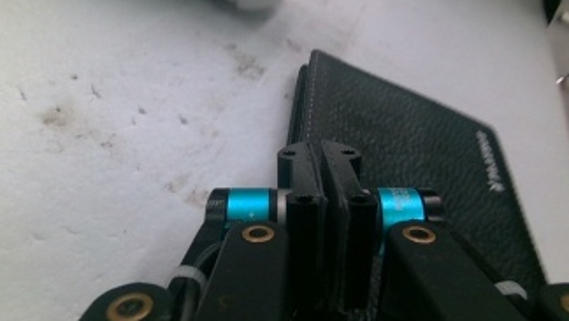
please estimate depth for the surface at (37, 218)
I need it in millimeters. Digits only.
100
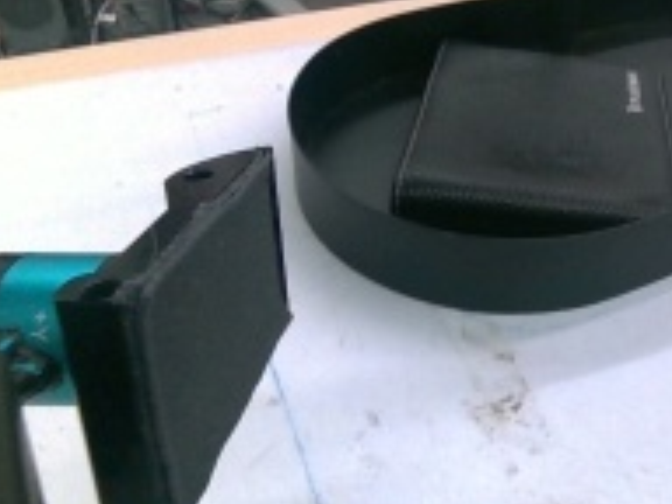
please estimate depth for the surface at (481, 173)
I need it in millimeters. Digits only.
251
